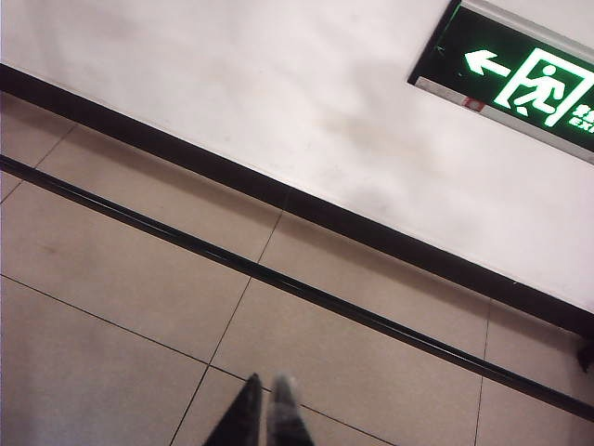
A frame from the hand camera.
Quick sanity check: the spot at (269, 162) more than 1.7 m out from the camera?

No

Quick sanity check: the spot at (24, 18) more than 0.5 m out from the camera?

Yes

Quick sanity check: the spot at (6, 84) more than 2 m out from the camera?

No

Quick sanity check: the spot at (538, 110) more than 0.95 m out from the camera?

No

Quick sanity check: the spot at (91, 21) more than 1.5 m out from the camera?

No

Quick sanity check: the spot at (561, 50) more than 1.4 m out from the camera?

No

